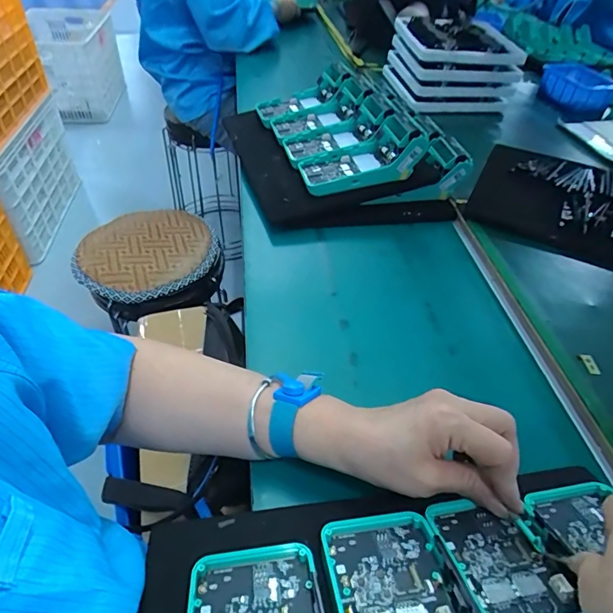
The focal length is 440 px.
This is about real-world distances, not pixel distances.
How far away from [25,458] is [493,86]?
0.970 m

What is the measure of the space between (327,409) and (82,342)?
0.602 feet

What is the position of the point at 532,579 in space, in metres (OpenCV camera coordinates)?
(0.138, 0.167, 0.270)

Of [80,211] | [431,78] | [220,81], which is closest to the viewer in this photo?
[431,78]

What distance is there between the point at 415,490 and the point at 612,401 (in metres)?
0.247

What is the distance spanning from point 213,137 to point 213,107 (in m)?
0.089

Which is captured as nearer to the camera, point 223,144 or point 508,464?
point 508,464

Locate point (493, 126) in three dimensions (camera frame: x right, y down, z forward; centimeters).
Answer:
(36.5, -35.2, 86.2)

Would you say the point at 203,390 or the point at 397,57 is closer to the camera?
the point at 203,390

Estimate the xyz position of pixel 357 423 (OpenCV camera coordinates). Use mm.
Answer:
(37, 85, 320)

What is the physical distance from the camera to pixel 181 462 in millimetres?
576

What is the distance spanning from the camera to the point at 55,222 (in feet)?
5.641

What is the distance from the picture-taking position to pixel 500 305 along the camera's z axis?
506mm

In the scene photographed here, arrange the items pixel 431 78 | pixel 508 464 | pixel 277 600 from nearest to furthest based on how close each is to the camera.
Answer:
pixel 277 600 → pixel 508 464 → pixel 431 78

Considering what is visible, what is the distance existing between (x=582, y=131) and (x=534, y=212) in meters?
0.444

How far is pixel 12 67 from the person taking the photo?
4.821 feet

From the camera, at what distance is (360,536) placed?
0.295 m

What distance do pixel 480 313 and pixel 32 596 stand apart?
17.98 inches

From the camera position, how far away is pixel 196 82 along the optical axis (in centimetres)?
122.4

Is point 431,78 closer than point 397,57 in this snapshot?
Yes

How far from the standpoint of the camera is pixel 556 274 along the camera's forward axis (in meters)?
0.543

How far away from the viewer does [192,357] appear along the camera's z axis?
0.381 m

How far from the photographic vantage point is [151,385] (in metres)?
0.358
